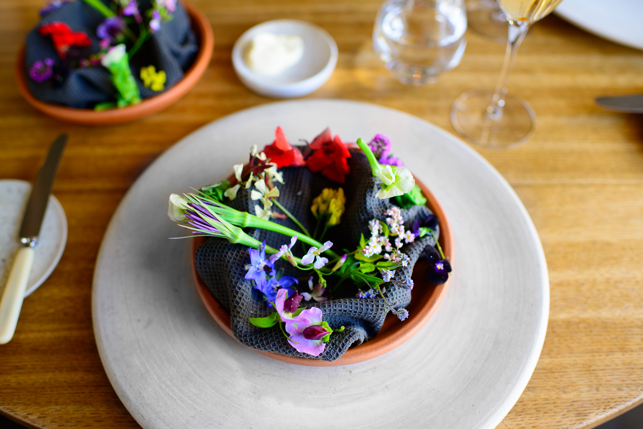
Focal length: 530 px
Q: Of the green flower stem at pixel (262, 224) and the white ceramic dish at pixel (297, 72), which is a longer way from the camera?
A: the white ceramic dish
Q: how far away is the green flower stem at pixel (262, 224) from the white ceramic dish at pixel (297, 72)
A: 225 mm
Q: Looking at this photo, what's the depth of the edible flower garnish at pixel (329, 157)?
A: 348 mm
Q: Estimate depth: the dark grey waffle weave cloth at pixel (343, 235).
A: 338 mm
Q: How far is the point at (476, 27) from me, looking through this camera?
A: 534 mm
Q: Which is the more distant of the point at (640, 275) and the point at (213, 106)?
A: the point at (213, 106)
